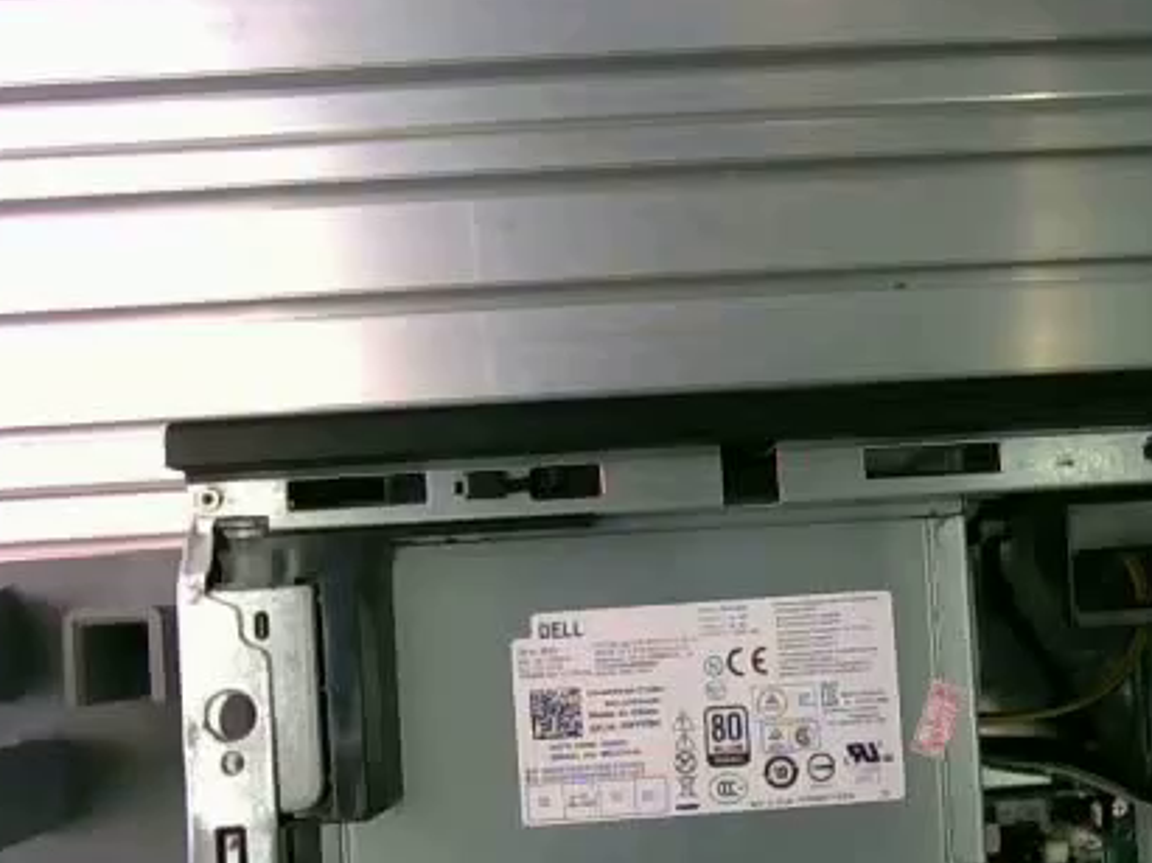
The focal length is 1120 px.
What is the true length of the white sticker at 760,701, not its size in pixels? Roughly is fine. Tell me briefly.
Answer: 8cm.
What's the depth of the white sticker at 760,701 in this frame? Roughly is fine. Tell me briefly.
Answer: Somewhere near 22cm.
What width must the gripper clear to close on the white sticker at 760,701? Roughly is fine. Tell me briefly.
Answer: Around 4cm, I'd say.
